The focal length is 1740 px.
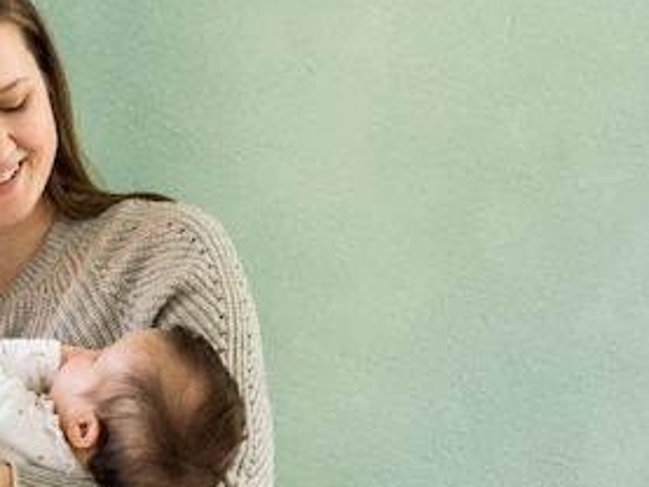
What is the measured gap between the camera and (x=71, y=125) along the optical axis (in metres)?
1.99

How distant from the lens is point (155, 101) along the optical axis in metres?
2.24

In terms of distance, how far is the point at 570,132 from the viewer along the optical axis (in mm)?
2243

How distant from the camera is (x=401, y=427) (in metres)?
2.27

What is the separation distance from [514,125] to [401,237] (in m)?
0.20

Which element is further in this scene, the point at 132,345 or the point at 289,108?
the point at 289,108

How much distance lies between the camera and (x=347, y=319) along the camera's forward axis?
2258 millimetres

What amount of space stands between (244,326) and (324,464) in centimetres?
47

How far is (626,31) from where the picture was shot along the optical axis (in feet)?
7.34

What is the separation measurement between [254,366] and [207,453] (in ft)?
0.74

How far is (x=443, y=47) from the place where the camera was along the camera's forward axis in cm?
224

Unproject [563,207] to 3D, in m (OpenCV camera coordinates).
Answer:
(0.31, -0.05, 2.25)

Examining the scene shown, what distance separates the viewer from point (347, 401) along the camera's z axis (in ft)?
7.43

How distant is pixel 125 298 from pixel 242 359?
0.15 meters

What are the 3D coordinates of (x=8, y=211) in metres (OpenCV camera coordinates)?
(-0.34, -0.03, 1.88)

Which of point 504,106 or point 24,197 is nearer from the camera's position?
point 24,197

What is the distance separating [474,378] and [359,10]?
1.63 feet

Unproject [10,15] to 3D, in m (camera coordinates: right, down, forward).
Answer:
(-0.35, -0.25, 1.90)

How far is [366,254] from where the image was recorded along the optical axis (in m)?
2.25

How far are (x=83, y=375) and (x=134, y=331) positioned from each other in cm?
12

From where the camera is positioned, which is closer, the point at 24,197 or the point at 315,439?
the point at 24,197
